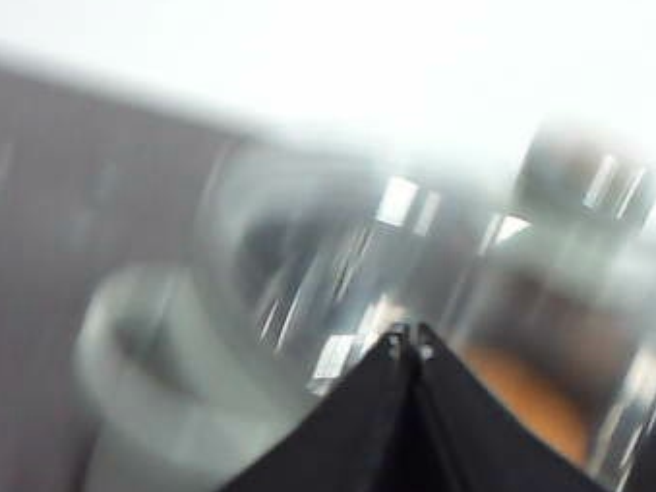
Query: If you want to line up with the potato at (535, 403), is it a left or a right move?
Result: right
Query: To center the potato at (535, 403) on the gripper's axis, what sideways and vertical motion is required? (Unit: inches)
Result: 1.9 inches to the right; 5.2 inches down
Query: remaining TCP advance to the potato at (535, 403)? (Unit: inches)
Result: 6.9 inches
